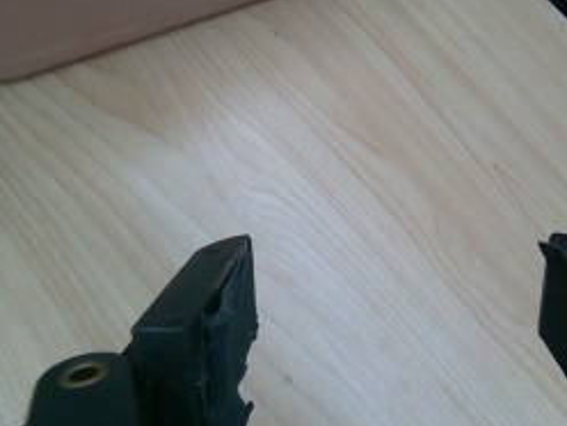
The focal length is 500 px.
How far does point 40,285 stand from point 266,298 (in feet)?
0.304

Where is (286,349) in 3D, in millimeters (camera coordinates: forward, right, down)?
(221, 2, 61)

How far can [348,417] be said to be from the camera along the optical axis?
0.690 feet

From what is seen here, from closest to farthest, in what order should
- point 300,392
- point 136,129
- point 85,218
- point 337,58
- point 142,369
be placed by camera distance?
point 142,369, point 300,392, point 85,218, point 136,129, point 337,58

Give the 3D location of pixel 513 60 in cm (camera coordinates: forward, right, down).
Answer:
(35.2, 17.0, -11.3)

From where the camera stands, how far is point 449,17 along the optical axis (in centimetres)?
36.0

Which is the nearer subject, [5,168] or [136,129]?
[5,168]

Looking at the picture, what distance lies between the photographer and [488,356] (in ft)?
0.772

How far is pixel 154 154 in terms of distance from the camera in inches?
10.17

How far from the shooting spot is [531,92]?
0.339m

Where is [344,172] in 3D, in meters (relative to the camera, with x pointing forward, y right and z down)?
(0.274, 0.034, -0.022)

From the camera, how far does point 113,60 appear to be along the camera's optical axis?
11.08 inches

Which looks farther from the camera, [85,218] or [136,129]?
[136,129]

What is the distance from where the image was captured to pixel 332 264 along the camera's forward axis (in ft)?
0.805

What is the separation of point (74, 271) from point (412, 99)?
0.215 metres

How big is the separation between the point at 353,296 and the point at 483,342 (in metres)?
0.072

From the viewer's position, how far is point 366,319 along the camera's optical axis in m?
0.234

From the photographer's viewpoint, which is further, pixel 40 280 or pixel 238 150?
pixel 238 150

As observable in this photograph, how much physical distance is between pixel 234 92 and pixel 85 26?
77mm

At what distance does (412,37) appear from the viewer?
34.1cm

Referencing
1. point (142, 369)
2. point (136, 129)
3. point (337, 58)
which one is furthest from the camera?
point (337, 58)

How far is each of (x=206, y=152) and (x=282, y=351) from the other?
10.9 centimetres

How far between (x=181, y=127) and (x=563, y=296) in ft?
0.719
